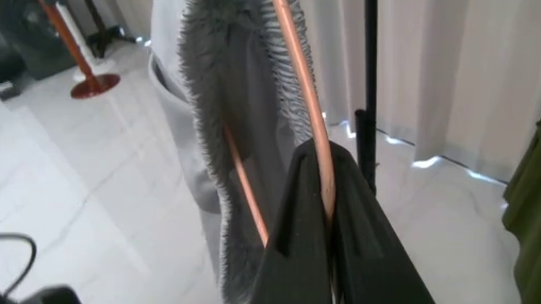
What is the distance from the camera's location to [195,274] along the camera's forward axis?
134.3cm

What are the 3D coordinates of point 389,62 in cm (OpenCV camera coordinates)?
(51.7, -39.1, 146.3)

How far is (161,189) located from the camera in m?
1.776

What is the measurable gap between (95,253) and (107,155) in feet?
2.465

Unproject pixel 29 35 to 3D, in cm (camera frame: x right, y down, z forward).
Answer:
(-214.7, -104.0, 316.6)

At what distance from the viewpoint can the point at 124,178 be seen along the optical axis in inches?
75.15

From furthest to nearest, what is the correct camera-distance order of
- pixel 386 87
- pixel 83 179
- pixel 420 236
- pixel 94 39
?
pixel 94 39, pixel 83 179, pixel 386 87, pixel 420 236

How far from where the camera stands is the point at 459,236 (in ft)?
4.068

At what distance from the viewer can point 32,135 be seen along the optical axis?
2.486 m

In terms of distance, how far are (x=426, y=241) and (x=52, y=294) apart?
1199 mm

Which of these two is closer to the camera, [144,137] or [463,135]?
[463,135]

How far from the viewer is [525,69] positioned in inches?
41.70

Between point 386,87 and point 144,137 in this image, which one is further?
point 144,137

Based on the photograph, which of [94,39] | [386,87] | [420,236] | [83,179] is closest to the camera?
[420,236]

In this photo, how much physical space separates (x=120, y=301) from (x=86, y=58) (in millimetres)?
2538

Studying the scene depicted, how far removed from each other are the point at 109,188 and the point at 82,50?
5.803 ft

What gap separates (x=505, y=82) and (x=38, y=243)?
2.068m

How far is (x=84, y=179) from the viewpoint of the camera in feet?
6.447

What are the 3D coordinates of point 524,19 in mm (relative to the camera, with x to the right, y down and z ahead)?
(770, -403, 986)

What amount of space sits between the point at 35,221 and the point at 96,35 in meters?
2.530

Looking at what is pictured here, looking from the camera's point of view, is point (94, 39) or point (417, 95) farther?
point (94, 39)

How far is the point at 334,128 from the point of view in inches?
74.18

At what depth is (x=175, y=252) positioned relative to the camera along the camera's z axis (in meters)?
1.448
